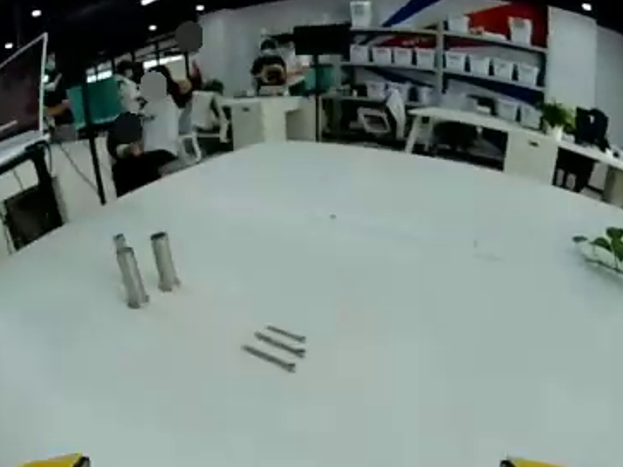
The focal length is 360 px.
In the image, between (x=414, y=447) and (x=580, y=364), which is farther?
(x=580, y=364)

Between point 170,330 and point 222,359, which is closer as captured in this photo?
point 222,359

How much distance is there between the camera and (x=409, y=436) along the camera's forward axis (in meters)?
0.234

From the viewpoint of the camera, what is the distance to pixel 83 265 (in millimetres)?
587

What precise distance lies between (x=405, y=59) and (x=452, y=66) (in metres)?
0.611

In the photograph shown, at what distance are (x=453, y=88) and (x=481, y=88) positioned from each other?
375 mm

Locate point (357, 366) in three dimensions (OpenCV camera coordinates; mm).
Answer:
(44, 119, 314)

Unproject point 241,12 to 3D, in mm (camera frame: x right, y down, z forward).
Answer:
(-983, -3556, 4930)

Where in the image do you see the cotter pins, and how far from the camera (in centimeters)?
(282,345), 34.7 centimeters

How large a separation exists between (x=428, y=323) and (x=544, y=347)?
13.6 cm

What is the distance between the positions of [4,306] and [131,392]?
0.407 metres

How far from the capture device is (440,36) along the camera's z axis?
161.26 inches

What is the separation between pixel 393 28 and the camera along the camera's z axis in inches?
167.72

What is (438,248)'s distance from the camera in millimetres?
552

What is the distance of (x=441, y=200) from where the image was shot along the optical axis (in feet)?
2.652

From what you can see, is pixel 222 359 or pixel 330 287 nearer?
pixel 222 359

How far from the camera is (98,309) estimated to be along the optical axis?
16.97 inches

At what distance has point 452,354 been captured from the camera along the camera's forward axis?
1.050 ft
